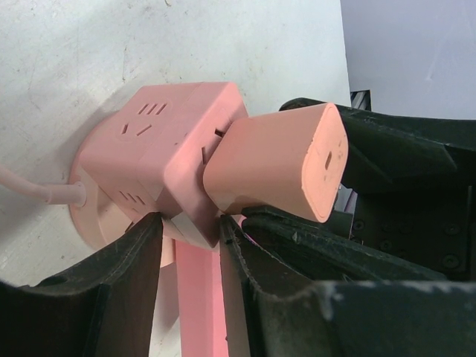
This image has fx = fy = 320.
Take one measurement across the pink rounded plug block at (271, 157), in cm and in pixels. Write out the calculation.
Actual span ≈ 4.9 cm
Edges: (214, 152), (344, 164)
Span in pixels = √((344 - 214)² + (164 - 152)²) = 131 px
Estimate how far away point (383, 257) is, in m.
0.107
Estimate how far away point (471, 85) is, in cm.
50.3
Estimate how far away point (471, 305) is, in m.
0.032
